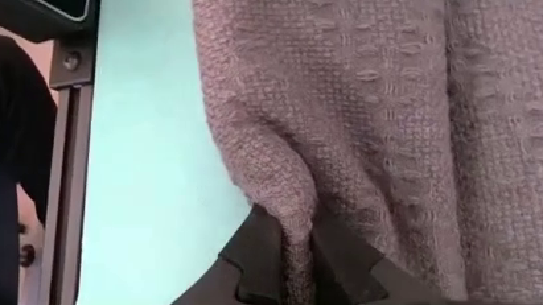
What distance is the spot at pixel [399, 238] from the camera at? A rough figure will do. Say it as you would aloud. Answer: eleven centimetres
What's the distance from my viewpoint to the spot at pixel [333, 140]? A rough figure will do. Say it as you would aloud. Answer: ten centimetres
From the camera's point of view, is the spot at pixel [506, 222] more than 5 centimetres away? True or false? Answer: true
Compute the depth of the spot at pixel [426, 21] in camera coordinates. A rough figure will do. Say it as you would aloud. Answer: eleven centimetres
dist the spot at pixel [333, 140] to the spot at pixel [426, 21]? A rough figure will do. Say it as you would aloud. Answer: four centimetres
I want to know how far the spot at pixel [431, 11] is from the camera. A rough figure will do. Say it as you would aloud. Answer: eleven centimetres
